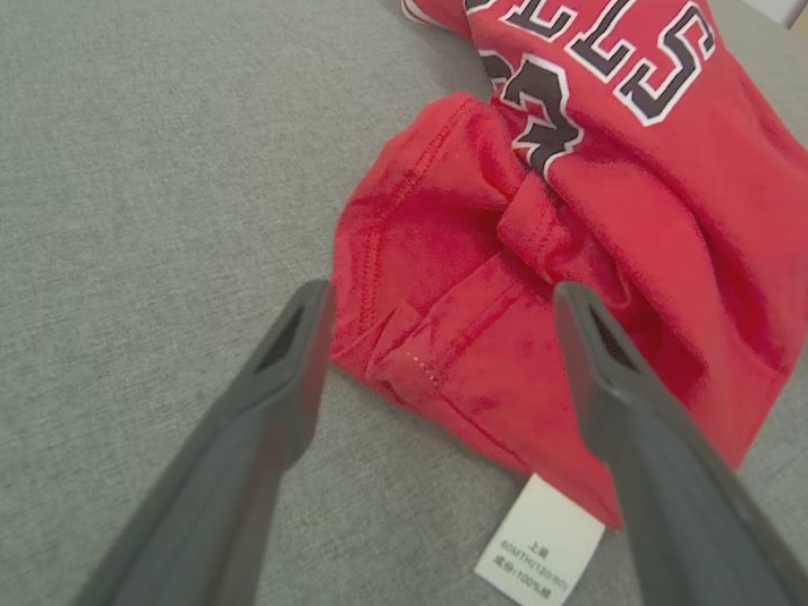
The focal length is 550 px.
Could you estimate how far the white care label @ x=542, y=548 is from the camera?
It's about 15.6 cm away.

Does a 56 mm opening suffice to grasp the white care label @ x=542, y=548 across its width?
yes

